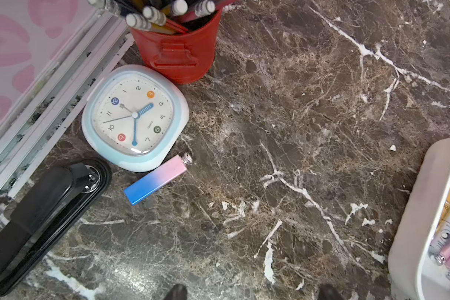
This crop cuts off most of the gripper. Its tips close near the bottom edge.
1. What is the two-direction offset between the gripper axis and the white square clock (millimeters)? Just the number. Use signs: + is left and down.
(+124, -1)
2. Is the black stapler less than 120 millimetres away from the gripper tips or not? (Y/N)
N
3. How far off is the pink-to-blue lipstick tube from the hand's fingertips (millimeters)? Just the number.
215
4. Range to the white square clock (millimeters)? Just the number.
264
